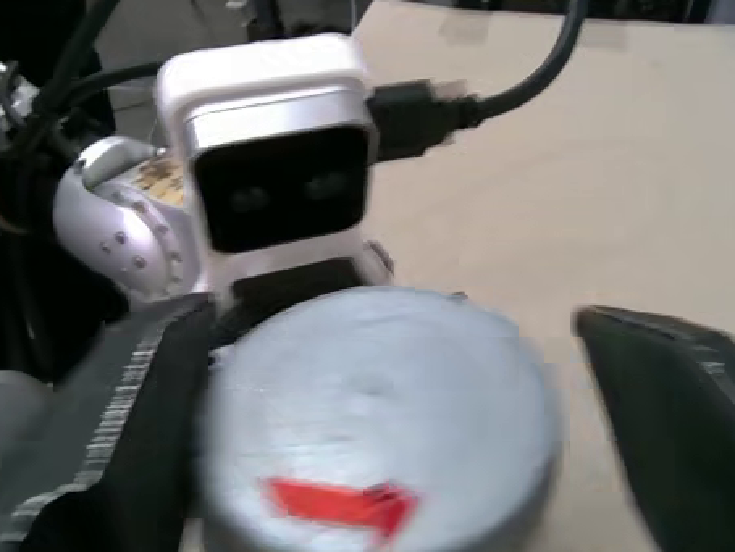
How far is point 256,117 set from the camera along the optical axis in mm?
132

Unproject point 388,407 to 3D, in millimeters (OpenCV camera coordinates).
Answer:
(3, 18, 88)

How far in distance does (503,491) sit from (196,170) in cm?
8.6

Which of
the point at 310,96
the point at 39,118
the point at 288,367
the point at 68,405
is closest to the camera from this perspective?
the point at 68,405

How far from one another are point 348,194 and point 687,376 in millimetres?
90

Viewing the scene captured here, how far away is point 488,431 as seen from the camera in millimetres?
85

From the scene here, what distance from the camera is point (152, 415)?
2.85 inches

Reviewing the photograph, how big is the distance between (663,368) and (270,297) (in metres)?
0.10

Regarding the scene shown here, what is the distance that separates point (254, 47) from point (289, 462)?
9.6 centimetres

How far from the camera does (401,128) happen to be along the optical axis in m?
0.16

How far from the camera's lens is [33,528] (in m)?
0.06

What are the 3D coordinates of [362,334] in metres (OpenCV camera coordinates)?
(-0.001, 0.009, 0.099)

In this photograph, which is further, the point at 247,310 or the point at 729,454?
the point at 247,310

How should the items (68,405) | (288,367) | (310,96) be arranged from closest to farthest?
(68,405), (288,367), (310,96)

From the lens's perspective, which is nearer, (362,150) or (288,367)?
(288,367)

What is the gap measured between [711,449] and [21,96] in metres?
0.31

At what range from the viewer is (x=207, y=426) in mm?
87

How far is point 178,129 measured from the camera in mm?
133

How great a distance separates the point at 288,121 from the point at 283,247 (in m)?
0.04

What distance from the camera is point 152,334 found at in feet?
0.26

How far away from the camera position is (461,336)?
9.8 centimetres

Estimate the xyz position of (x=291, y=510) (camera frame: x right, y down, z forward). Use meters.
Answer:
(-0.009, 0.028, 0.076)
